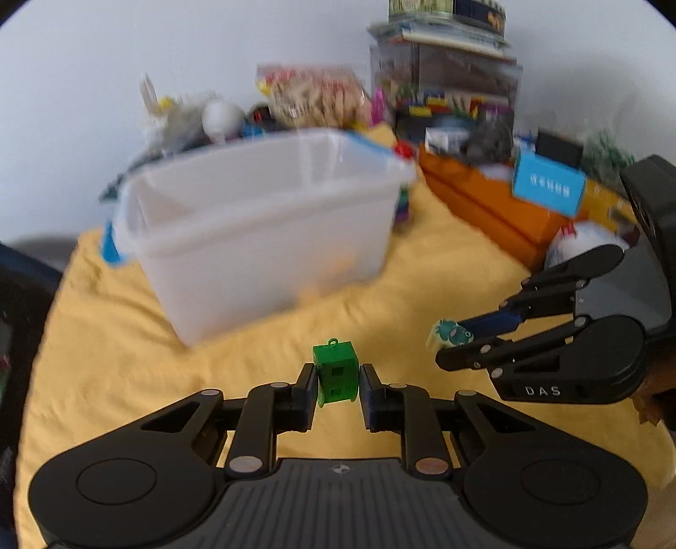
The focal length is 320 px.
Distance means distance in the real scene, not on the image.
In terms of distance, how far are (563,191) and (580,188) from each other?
2.4cm

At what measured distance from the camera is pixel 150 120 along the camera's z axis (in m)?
0.43

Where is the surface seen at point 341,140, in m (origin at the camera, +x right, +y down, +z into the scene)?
(0.004, -0.193, 0.346)

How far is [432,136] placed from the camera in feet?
1.48

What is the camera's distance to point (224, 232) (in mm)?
210

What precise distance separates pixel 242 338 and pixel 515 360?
20.8cm

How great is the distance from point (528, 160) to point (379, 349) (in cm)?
29.3

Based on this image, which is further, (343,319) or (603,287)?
(343,319)

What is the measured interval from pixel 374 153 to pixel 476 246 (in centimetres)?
18.7

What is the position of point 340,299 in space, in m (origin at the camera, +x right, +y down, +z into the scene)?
(0.002, -0.001, 0.298)

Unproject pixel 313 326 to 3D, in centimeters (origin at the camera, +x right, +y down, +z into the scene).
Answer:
(-2.2, 2.3, 27.9)

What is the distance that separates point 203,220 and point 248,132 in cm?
47.2

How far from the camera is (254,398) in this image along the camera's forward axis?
92mm

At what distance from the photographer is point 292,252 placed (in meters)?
0.26

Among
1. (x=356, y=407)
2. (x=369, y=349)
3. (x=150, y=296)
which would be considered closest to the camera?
(x=356, y=407)

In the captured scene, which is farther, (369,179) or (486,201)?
(486,201)

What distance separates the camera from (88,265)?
0.33 m

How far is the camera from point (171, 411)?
0.263ft

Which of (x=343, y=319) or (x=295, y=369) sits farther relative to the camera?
(x=343, y=319)

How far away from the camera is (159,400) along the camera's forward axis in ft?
0.71

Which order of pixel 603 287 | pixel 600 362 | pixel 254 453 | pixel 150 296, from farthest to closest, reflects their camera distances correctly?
1. pixel 150 296
2. pixel 603 287
3. pixel 600 362
4. pixel 254 453

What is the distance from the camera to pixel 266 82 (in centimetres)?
57.9

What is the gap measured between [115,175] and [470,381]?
2.744 ft
